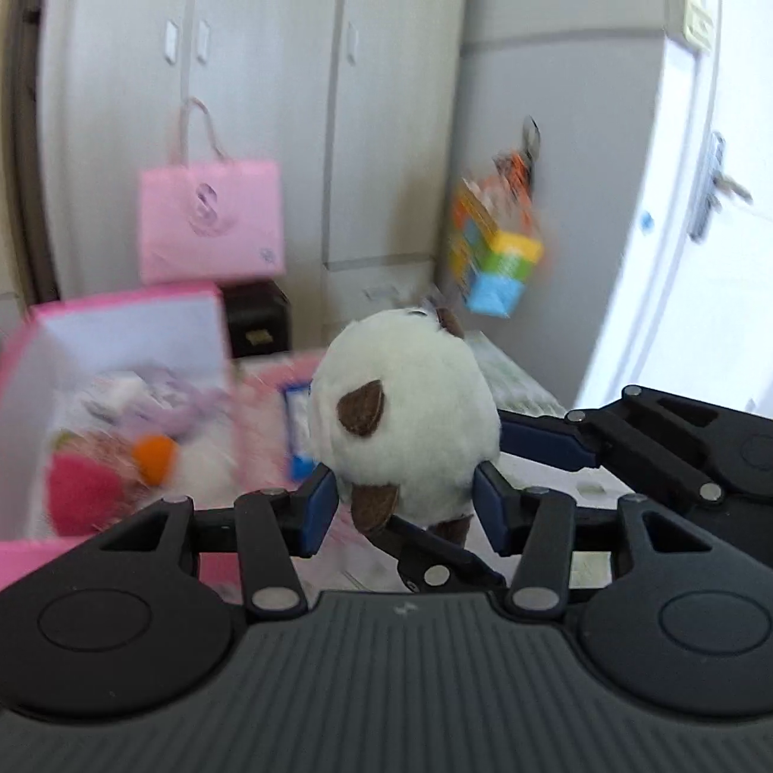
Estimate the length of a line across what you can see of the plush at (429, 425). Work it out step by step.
True span ≈ 6.6 cm
Opposite edges: (309, 436), (499, 419)
Span in the image = √((499 - 309)² + (436 - 419)²) = 191 px
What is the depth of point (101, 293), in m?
0.878
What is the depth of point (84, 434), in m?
0.281
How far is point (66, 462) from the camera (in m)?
0.234
